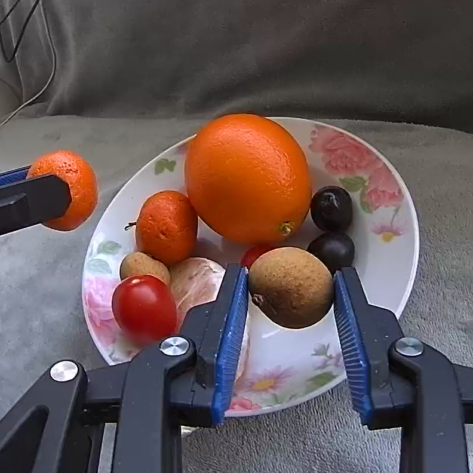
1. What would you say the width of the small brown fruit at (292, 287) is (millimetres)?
I'd estimate 29 millimetres.
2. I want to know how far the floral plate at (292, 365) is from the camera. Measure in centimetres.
About 13.9 centimetres from the camera.
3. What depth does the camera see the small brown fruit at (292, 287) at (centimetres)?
Maybe 11.1 centimetres.
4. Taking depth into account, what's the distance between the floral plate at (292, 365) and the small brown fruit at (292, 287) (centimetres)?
My estimate is 5.1 centimetres.
